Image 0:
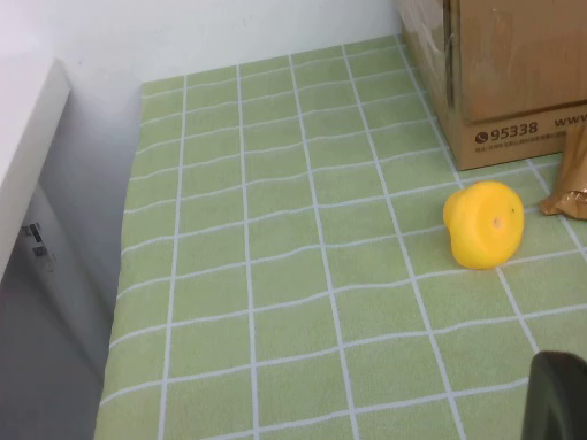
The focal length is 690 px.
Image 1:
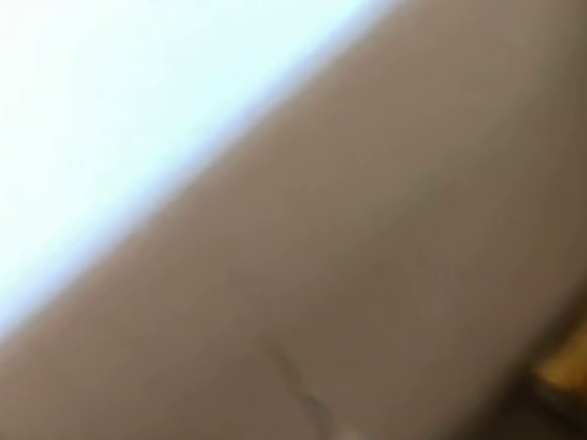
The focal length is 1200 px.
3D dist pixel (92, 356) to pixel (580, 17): 21.8 centimeters
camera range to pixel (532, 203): 45.5 centimeters
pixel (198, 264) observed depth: 35.5 centimeters
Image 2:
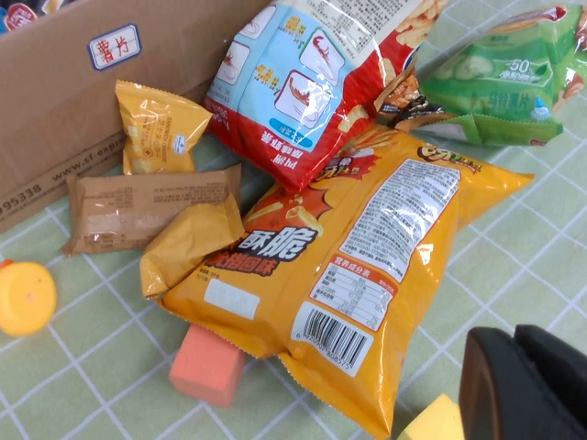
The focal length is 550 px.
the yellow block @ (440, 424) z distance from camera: 31.8 centimeters
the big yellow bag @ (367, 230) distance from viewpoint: 34.7 centimeters
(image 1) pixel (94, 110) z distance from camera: 33.1 centimeters
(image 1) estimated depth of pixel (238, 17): 35.3 centimeters
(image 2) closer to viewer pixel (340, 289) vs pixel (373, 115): Pixel (340, 289)
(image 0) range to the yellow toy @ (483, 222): 38.0 centimeters
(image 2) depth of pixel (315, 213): 36.7 centimeters
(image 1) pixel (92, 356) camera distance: 34.0 centimeters
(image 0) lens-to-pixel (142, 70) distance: 63.6 centimeters
